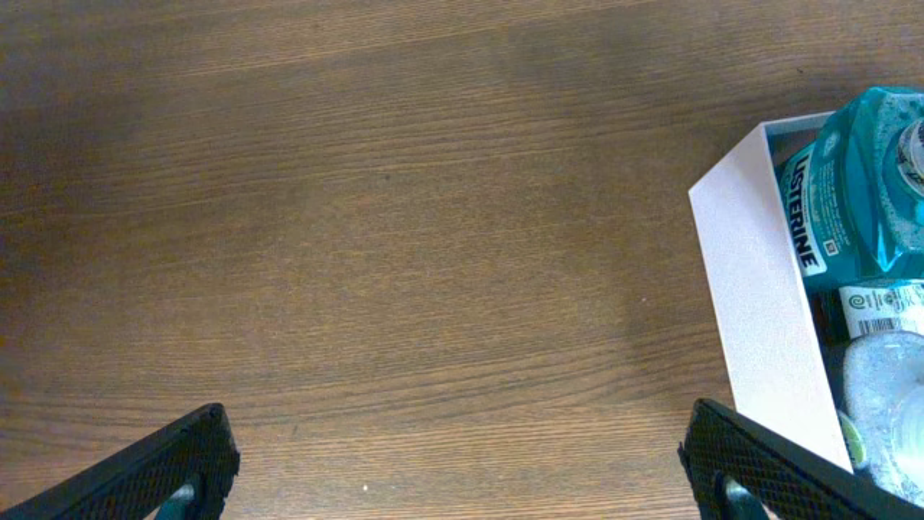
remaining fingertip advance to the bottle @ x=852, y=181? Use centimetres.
10.5
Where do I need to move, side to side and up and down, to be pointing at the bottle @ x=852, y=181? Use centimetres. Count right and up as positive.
[15.2, 2.1]
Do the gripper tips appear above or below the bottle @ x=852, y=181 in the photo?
below
